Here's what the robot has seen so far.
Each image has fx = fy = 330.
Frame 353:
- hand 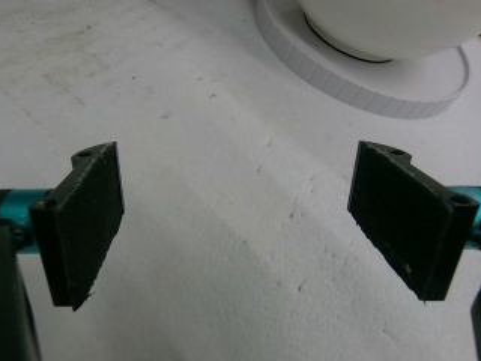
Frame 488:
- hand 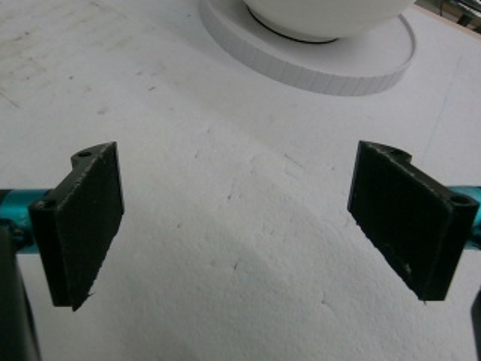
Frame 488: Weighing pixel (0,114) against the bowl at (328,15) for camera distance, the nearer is pixel (0,114).
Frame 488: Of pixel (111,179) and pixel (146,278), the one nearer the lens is pixel (111,179).
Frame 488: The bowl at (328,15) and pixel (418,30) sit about 175 millimeters from each other.
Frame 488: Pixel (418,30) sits 316 millimeters from the camera.
